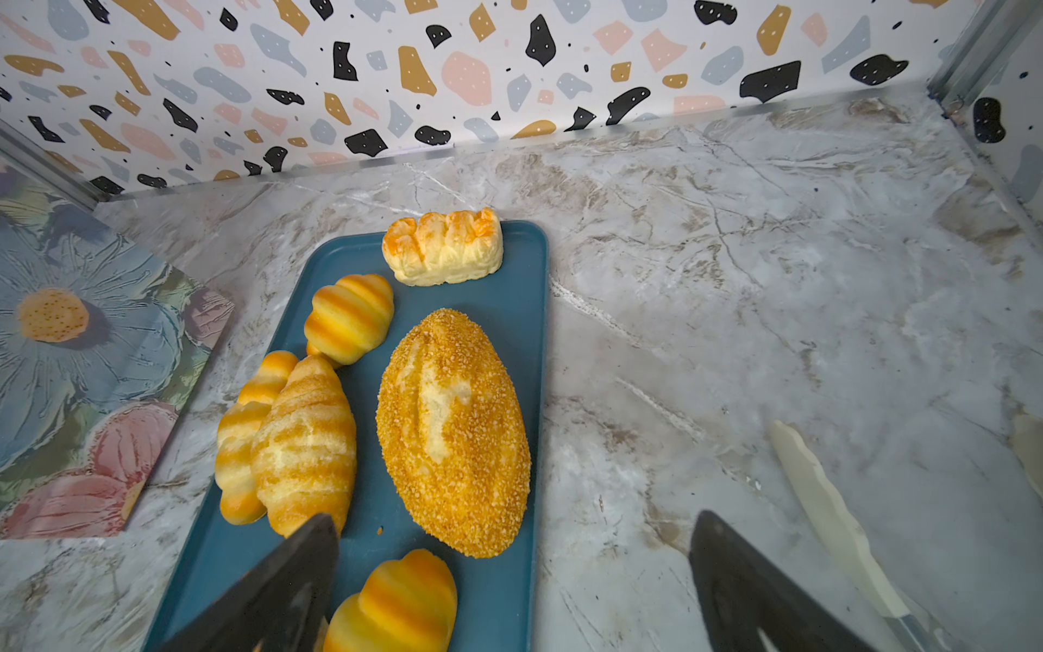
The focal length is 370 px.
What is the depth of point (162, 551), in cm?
29.4
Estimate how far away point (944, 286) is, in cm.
26.3
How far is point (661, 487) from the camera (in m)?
0.243
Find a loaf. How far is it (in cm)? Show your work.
Position in the image: (443, 250)
Edges: (383, 254), (502, 241)
Span in pixels = sqrt((502 - 383)**2 + (254 - 241)**2) = 120 px
Actual span ~ 10.9 cm
Depth = focal length * actual span / span in pixels = 370 * 10.9 / 120 = 33.6 cm
